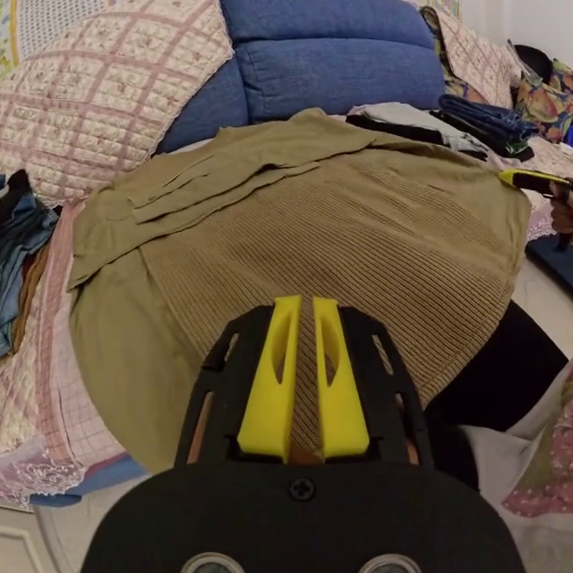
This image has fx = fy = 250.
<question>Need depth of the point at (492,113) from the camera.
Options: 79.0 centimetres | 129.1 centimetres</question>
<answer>79.0 centimetres</answer>
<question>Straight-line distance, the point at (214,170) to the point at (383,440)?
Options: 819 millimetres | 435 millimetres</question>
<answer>819 millimetres</answer>
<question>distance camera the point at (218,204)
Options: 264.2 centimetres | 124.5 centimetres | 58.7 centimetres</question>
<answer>58.7 centimetres</answer>
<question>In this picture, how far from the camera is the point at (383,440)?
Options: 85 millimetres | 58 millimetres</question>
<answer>58 millimetres</answer>
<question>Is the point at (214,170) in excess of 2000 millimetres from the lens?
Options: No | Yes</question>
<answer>No</answer>
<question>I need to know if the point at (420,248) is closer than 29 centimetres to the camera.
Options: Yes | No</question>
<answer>No</answer>
